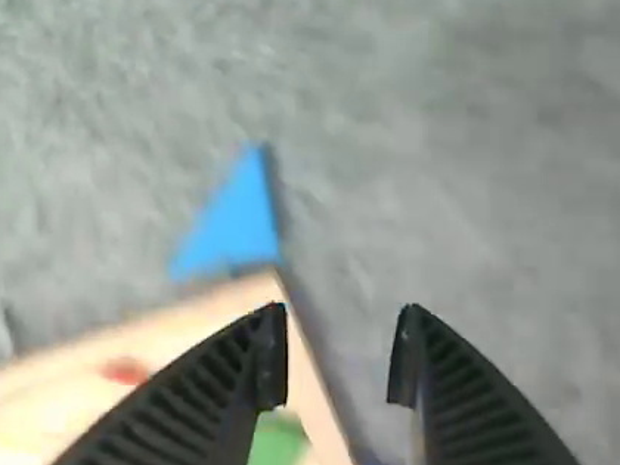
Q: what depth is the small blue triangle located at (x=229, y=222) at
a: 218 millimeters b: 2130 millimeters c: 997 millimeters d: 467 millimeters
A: a: 218 millimeters
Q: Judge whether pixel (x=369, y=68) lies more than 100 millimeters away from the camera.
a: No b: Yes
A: b: Yes
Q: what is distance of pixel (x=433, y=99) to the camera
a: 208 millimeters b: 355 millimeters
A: a: 208 millimeters
